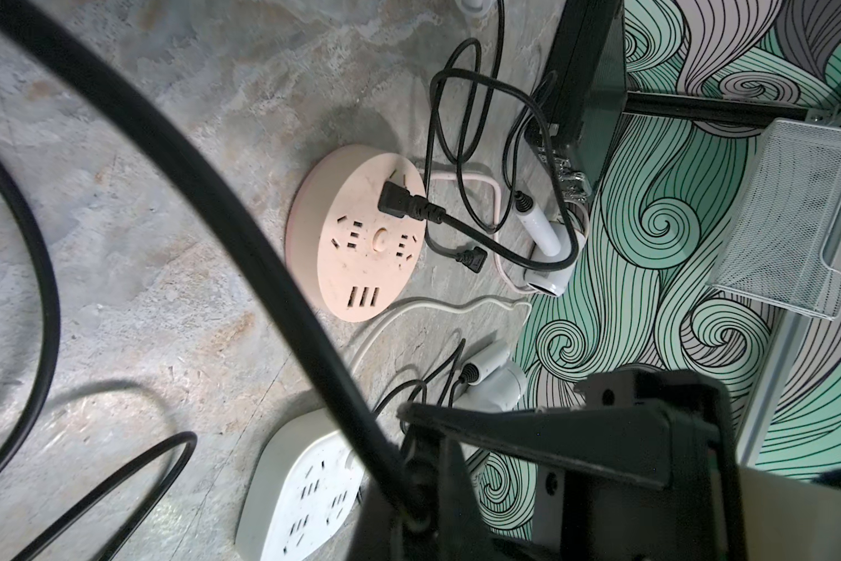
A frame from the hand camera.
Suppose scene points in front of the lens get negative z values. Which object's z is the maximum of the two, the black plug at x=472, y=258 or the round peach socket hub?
The round peach socket hub

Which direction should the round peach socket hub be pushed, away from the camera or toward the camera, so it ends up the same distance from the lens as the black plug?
Away from the camera

